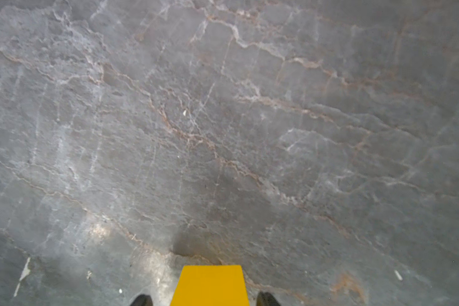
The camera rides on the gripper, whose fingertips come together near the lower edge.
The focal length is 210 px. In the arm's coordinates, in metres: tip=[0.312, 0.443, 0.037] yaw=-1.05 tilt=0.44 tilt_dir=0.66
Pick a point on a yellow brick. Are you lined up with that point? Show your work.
Yellow brick: at (210, 287)
Spot straight below the gripper: (205, 304)
Gap right in the image ≈ 0.002 m
Gap up in the image ≈ 0.007 m
Image right, in the arm's axes = (cos(yaw), sin(yaw)) = (cos(-1.05), sin(-1.05)) = (0.498, -0.867)
Image up, in the arm's axes = (-sin(yaw), cos(yaw)) = (0.867, 0.498)
Move = gap right × image right + gap up × image up = 0.002 × (0.498, -0.867) + 0.007 × (0.867, 0.498) = (0.007, 0.002) m
New position = tip + move = (0.312, 0.443) + (0.007, 0.002) = (0.319, 0.445) m
Distance to move = √(0.007² + 0.002²) = 0.007 m
Lined up (within 0.02 m)? 0.007 < 0.02, so yes
